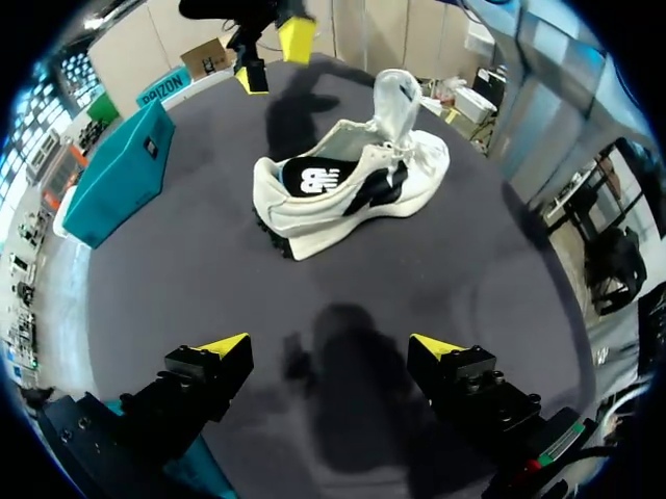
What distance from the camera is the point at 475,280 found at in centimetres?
24.3

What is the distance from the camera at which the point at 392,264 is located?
26.1 centimetres

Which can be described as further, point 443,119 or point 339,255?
point 443,119

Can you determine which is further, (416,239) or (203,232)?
(203,232)

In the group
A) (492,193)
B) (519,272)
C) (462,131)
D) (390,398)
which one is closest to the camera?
(390,398)

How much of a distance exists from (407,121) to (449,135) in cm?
28.2

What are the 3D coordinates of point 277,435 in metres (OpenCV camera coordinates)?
(-0.063, 0.210, 0.186)

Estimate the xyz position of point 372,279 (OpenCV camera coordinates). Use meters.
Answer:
(0.048, 0.029, 0.256)

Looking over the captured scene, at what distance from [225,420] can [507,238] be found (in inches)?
18.60

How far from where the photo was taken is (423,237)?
0.27 m

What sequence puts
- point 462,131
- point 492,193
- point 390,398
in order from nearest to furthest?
1. point 390,398
2. point 492,193
3. point 462,131

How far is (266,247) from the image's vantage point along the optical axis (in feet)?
0.93

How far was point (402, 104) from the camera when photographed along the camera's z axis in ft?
0.62

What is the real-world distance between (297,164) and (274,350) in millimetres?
209

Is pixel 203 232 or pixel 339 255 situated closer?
pixel 339 255

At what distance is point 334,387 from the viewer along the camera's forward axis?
0.21 m

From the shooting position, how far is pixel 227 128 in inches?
16.89

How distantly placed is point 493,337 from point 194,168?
0.60m

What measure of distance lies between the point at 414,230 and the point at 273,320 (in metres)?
0.21

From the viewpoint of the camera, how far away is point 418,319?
0.760ft

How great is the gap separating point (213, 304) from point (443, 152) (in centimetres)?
38.5

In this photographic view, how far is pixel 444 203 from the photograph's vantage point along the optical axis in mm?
293

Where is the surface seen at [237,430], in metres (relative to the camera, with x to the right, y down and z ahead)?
(-0.115, 0.218, 0.187)
